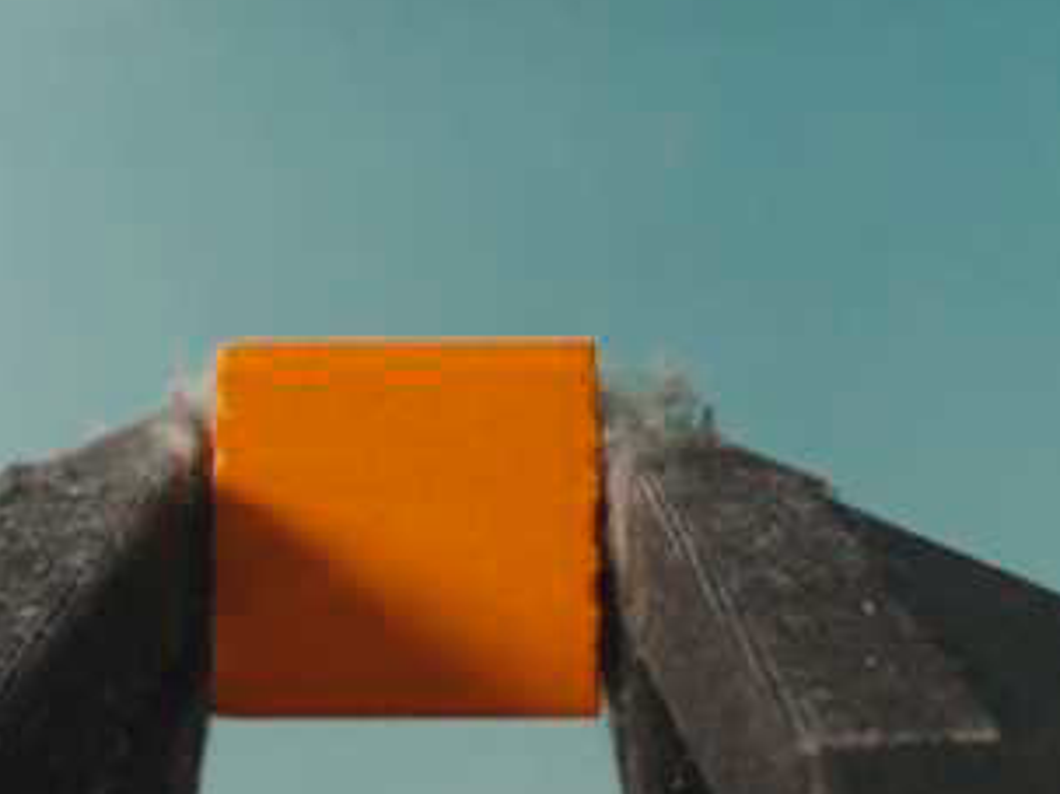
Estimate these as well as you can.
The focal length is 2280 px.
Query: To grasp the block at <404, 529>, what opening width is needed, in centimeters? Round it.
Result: 2 cm.
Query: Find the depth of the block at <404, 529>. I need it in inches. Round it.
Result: 5 in.
